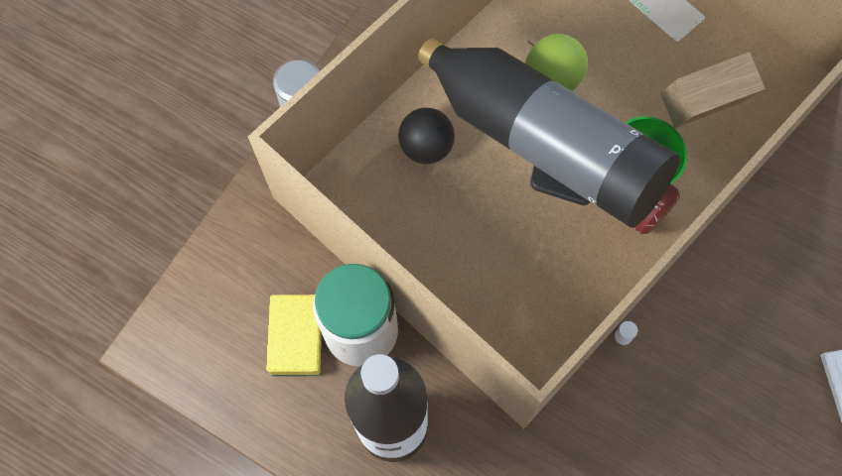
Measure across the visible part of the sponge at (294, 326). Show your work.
Physical span ≈ 9.0 cm
Edge pixels: (294, 295), (294, 375)
Span in pixels = 375 - 295 = 80 px
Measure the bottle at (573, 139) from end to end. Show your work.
Physical span ≈ 31.7 cm
Edge pixels: (422, 46), (662, 195)
Span in pixels = √((662 - 422)² + (195 - 46)²) = 282 px
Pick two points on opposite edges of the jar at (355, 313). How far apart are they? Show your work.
Physical span ≈ 7.9 cm
Edge pixels: (320, 328), (394, 298)
Span in pixels = √((394 - 320)² + (328 - 298)²) = 80 px
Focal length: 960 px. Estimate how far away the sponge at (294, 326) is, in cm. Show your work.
Distance = focal length × physical span / span in pixels = 960 × 9.0 / 80 = 108.0 cm
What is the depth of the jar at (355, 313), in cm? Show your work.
Distance = focal length × physical span / span in pixels = 960 × 7.9 / 80 = 94.8 cm
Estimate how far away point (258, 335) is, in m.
1.091
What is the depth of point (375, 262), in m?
0.977
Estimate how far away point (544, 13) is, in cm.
122.5
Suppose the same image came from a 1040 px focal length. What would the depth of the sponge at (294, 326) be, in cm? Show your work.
Distance = focal length × physical span / span in pixels = 1040 × 9.0 / 80 = 117.0 cm
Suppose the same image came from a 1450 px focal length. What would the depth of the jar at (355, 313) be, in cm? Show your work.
Distance = focal length × physical span / span in pixels = 1450 × 7.9 / 80 = 143.2 cm
